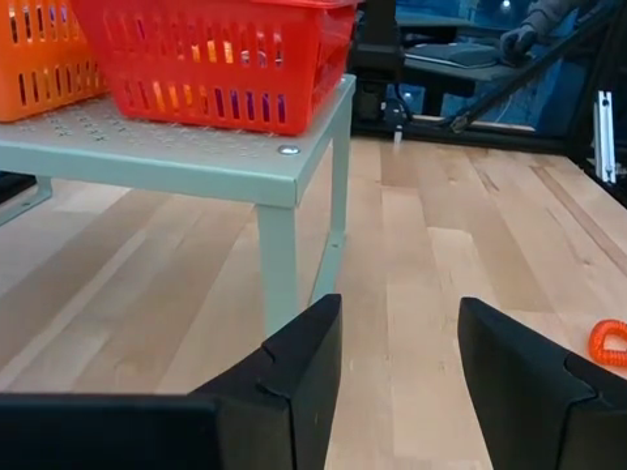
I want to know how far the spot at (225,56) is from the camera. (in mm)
183 mm
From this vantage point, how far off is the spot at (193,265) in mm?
398 mm
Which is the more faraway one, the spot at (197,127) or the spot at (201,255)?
the spot at (201,255)
